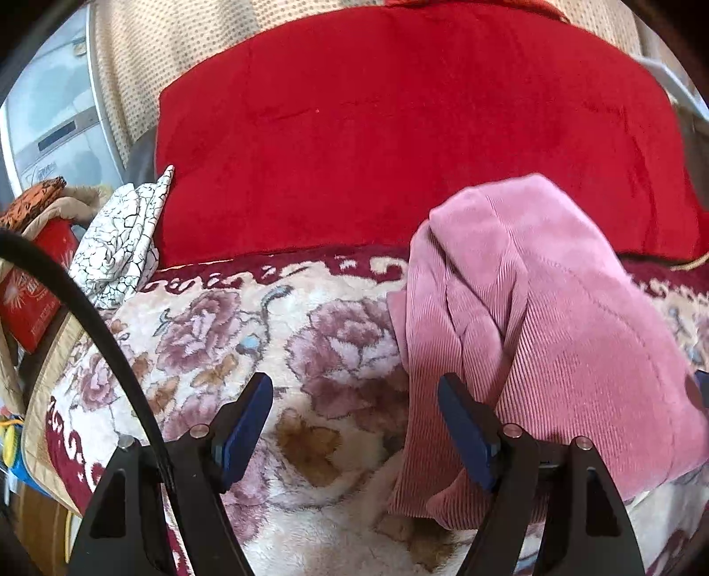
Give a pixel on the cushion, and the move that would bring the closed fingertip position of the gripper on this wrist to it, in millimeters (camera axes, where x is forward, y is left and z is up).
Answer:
[399,133], offset (225, -71, 297)

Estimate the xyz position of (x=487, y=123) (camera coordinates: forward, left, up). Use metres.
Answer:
(0.318, -0.210, 0.282)

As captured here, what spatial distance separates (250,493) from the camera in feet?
0.48

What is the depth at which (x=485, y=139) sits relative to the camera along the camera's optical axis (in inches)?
12.78

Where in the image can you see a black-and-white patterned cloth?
(119,248)

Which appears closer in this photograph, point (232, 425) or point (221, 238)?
point (232, 425)

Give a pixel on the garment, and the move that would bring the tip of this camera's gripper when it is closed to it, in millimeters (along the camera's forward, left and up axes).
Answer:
[531, 310], offset (-11, -93, 32)

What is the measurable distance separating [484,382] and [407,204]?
0.30m

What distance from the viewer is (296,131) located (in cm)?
38.9

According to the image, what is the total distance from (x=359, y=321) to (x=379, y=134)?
30.2 cm

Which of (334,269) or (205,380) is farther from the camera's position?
(334,269)

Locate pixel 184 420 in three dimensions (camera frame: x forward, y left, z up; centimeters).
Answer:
(19.9, 15.4, -10.6)

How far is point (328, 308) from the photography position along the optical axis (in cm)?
26.9

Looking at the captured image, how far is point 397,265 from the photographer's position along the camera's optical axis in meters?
0.31

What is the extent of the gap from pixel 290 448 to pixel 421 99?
48.4 centimetres

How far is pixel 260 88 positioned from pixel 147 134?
1.911 ft

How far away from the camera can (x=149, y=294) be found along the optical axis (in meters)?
0.40

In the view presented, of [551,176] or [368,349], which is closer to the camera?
[368,349]

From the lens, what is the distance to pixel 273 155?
40.4cm

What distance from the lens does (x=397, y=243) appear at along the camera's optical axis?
380 millimetres
